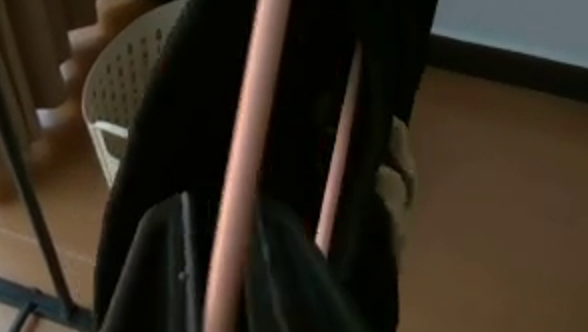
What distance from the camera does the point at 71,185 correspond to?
4.451ft

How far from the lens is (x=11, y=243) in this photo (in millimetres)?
1241

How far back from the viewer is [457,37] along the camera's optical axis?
161.3 centimetres

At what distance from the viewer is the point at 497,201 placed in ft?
4.697

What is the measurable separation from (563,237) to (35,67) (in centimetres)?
109.9

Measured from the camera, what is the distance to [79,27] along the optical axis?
1.574 metres

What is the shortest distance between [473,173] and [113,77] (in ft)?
2.566

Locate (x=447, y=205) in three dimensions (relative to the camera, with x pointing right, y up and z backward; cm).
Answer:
(30.5, -8.4, -141.2)

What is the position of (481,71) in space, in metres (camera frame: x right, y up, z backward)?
(0.419, 0.214, -1.643)

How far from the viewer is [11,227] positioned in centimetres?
126.6

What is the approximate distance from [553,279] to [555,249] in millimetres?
72

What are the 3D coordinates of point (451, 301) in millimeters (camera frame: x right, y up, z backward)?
(286, -254, -1260)

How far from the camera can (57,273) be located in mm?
1016

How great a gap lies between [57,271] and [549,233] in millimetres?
961

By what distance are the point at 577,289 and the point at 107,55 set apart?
3.221 ft

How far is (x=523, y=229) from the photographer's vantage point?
1.390 m

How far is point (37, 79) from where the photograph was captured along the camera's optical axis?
1276 mm
